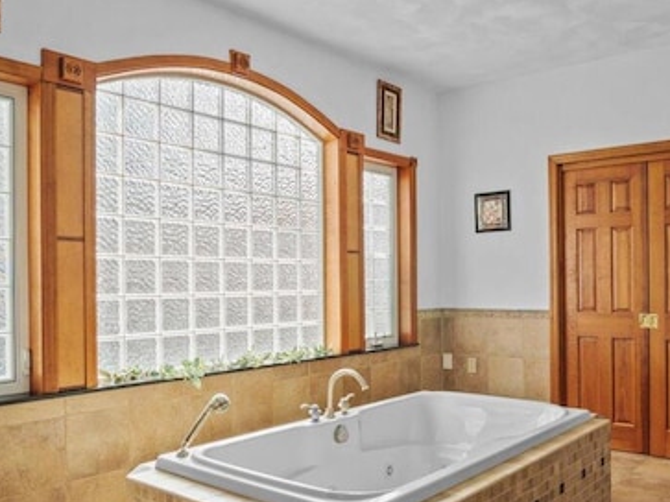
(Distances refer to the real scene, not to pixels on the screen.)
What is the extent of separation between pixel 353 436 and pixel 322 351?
88cm

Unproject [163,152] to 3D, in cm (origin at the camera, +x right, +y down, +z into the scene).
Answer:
(-87, -50, 345)

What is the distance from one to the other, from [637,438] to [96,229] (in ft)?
11.6

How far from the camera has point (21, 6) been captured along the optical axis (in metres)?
2.87

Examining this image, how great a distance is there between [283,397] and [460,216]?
217cm

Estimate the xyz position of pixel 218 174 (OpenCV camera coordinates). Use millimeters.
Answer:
(-633, -421, 3689)

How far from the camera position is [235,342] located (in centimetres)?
371

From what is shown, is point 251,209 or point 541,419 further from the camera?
point 251,209

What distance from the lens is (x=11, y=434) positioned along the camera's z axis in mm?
2704

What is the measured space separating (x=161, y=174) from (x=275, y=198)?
78 cm

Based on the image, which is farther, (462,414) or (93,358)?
(462,414)

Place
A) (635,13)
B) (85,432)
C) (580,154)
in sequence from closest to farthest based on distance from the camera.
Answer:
(85,432), (635,13), (580,154)

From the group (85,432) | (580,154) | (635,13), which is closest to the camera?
(85,432)

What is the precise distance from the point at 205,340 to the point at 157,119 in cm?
118

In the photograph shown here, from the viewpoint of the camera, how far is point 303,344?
410 centimetres

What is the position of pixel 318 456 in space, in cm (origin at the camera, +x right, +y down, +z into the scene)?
(-7, 99, 305)

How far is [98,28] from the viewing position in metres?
3.13

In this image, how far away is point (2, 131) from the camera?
290 centimetres

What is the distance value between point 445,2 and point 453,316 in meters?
2.43

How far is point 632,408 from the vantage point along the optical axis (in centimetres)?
411

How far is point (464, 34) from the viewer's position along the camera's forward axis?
12.9 feet

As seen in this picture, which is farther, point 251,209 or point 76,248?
point 251,209

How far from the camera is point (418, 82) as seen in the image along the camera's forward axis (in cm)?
492
